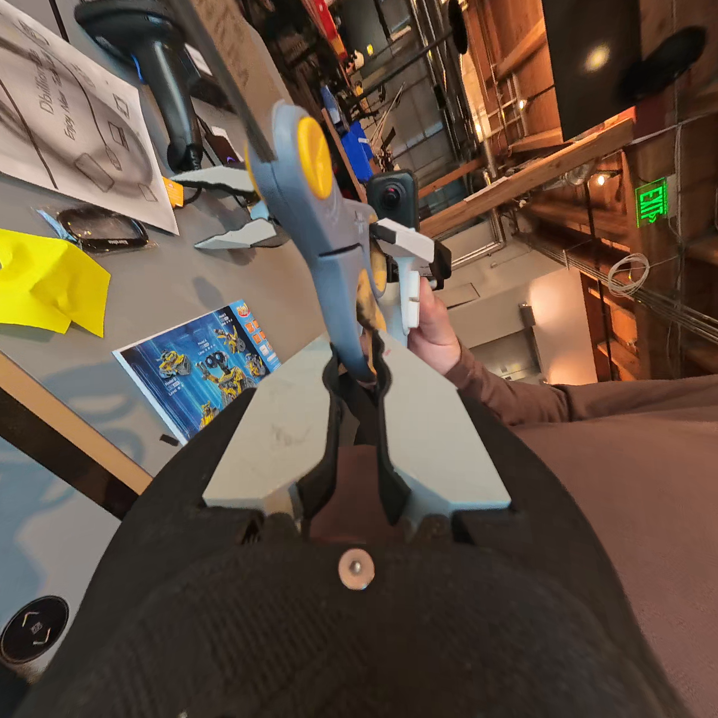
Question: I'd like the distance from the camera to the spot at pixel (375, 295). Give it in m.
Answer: Somewhere near 0.140 m.

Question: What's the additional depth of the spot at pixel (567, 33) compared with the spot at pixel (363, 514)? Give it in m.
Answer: By about 2.081 m.

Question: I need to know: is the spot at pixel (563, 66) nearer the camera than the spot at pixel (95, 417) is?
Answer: No.

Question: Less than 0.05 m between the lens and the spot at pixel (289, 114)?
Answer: No.

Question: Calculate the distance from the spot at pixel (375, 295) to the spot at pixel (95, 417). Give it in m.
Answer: Close to 0.220 m.

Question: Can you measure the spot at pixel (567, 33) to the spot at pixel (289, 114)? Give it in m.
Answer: Close to 3.737 m.

